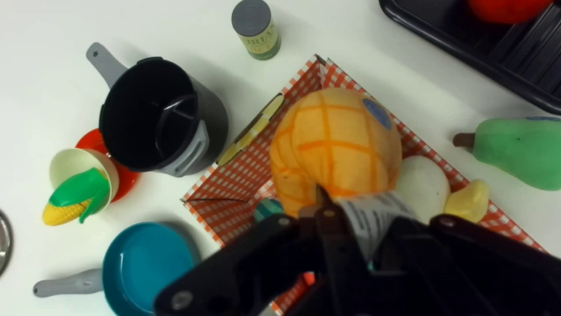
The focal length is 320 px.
**Question:** For the log: distance between the pineapple plush toy seen at x=342, y=145 and the oven tray seen at x=477, y=61, in metres? Return JSON.
**Answer:** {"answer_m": 0.269}

**Question:** Depth estimate for the pineapple plush toy, please. Use metres. Return JSON.
**Answer:** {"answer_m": 0.137}

**Question:** Would you mind estimating how wide the pineapple plush toy is, in metres? Return JSON.
**Answer:** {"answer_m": 0.064}

**Question:** What's the depth of the oven tray in this frame, in metres? Return JSON.
**Answer:** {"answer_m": 0.323}

